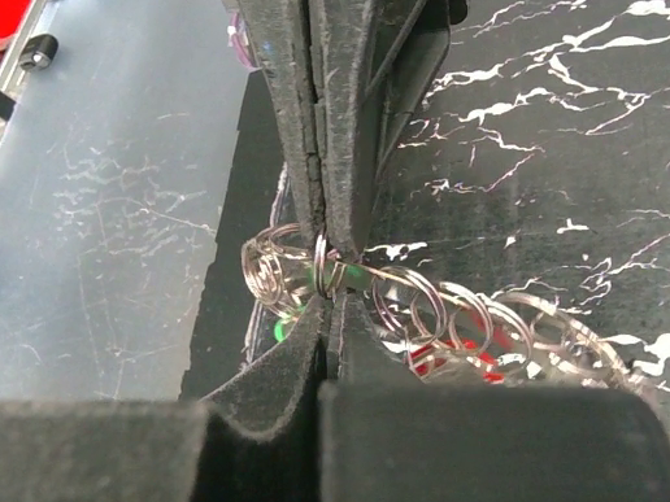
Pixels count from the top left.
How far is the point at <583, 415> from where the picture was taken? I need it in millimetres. 32 millimetres
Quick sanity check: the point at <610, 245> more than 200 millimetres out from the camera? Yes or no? yes
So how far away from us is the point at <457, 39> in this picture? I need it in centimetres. 40.9 centimetres
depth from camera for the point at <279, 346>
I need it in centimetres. 10.5 centimetres
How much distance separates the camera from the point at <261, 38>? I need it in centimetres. 12.3 centimetres
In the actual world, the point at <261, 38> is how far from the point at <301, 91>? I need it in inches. 0.6 inches
